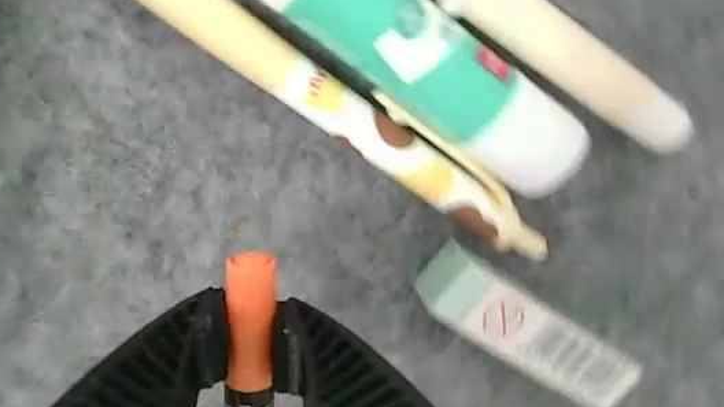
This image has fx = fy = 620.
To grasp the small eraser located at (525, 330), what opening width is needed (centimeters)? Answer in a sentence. The small eraser located at (525, 330) is approximately 1.8 centimeters in width.
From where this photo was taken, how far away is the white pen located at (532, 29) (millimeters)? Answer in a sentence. From the lens, the white pen located at (532, 29) is about 136 millimeters away.
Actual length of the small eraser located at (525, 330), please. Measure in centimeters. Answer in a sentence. At its longest, the small eraser located at (525, 330) measures roughly 6.1 centimeters.
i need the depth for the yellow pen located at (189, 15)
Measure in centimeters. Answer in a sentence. The depth of the yellow pen located at (189, 15) is 12.6 centimeters.
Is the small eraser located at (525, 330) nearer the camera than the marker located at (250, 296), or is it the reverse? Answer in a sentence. The small eraser located at (525, 330) and the marker located at (250, 296) differ in depth, and the closer of them is the marker.
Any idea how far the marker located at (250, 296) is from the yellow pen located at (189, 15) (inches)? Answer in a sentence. The direct distance between the marker located at (250, 296) and the yellow pen located at (189, 15) works out to 2.3 inches.
